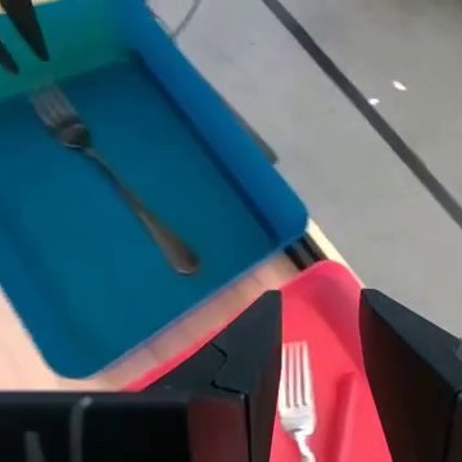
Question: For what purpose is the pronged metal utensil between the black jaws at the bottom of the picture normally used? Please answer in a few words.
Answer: Eating food

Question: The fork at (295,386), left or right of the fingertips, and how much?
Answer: 0.004 m left

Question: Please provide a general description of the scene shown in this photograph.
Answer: The photograph looks down on a blue tray and a red tray resting on a light-coloured surface, with a metal fork in each. Black gripper jaws extend into view at the bottom, and dark tips are visible in the upper left corner. A grey floor with a dark line across it can be seen at the upper right.

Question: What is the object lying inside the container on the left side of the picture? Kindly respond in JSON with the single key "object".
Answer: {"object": "fork"}

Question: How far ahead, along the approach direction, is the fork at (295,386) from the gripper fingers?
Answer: 0.149 m

